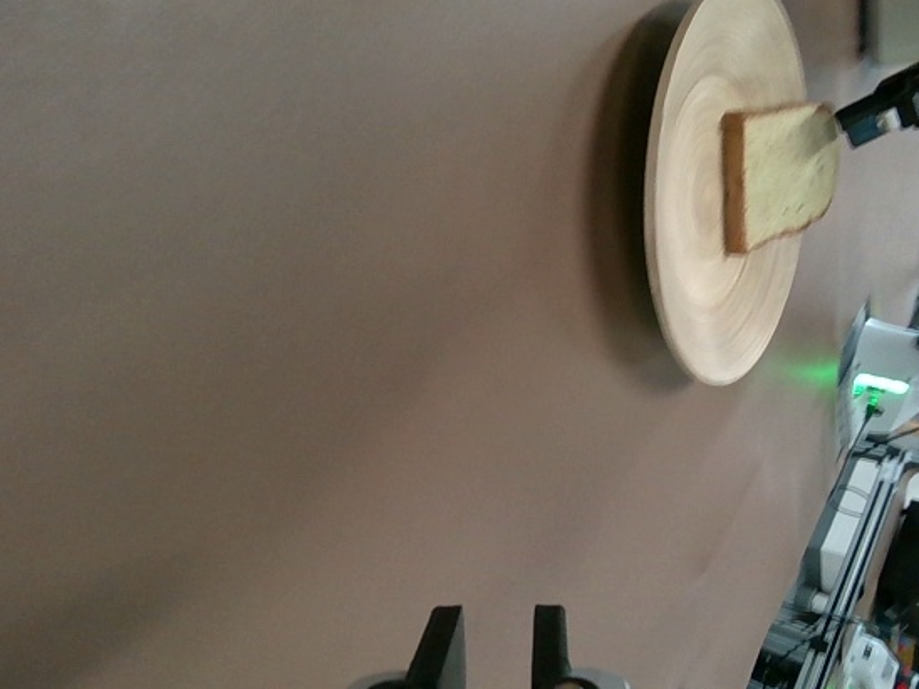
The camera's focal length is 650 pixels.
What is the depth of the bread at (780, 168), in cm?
54.8
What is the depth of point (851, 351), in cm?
109.8
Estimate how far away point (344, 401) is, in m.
0.28
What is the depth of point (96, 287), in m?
0.20
